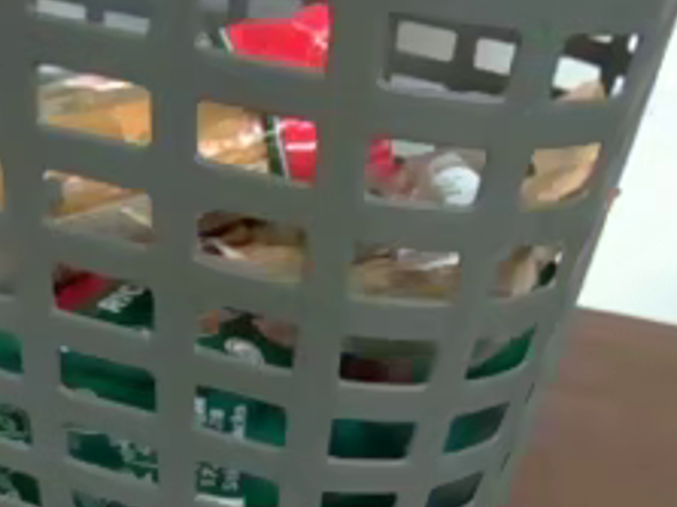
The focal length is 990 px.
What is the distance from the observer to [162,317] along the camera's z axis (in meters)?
0.224

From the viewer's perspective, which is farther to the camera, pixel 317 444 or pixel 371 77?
pixel 317 444

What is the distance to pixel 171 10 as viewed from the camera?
0.628ft

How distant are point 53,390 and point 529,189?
0.419 ft

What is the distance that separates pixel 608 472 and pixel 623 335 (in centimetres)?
15.1

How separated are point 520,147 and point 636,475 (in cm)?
29.7

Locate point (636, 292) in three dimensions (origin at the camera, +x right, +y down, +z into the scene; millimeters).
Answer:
(186, 25, 605)

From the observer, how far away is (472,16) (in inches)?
6.97

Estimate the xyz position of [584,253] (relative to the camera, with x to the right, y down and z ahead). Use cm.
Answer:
(5.8, 0.0, 23.0)

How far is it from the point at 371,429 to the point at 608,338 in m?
0.368

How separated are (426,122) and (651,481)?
1.017 ft

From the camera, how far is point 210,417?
0.238 meters

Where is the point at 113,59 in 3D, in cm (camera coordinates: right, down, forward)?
(-4.3, -3.7, 20.0)

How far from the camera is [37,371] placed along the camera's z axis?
0.247 m

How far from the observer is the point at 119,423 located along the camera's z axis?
24.4 centimetres

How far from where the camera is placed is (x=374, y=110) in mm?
187

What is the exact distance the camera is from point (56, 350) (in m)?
0.242

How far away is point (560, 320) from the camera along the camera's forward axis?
0.788 ft

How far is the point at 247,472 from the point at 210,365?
1.16 inches
